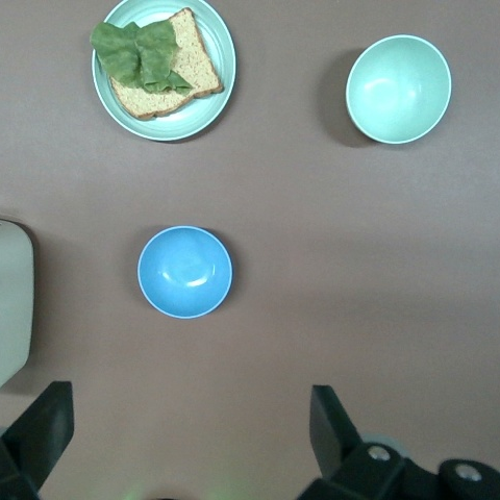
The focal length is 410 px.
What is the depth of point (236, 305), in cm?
63.9
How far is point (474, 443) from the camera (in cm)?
65.9
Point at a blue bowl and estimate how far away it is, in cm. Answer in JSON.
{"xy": [185, 268], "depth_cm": 61.6}
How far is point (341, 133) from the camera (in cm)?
58.7
